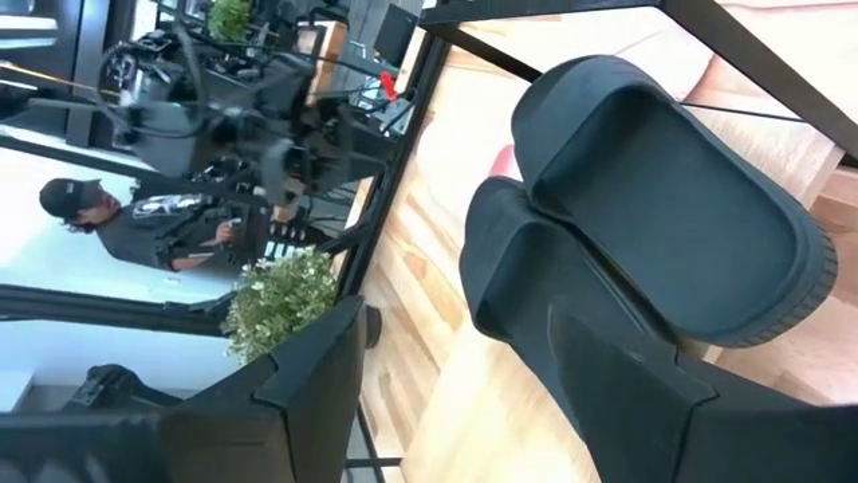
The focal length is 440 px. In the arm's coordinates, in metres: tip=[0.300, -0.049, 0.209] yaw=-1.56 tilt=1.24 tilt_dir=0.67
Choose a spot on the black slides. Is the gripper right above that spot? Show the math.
Black slides: at (658, 175)
Spot straight below the gripper: (852, 385)
Gap right in the image ≈ -0.016 m
Gap up in the image ≈ 0.102 m
Image right, in the arm's axes = (cos(yaw), sin(yaw)) = (cos(-1.56), sin(-1.56)) = (0.011, -1.000)
Image up, in the arm's axes = (-sin(yaw), cos(yaw)) = (1.000, 0.011)
Move = gap right × image right + gap up × image up = -0.016 × (0.011, -1.000) + 0.102 × (1.000, 0.011) = (0.102, 0.017) m
New position = tip + move = (0.300, -0.049) + (0.102, 0.017) = (0.402, -0.032) m
Distance to move = √(0.102² + 0.017²) = 0.103 m
Lined up (within 0.02 m)? 0.103 ≥ 0.02, so no
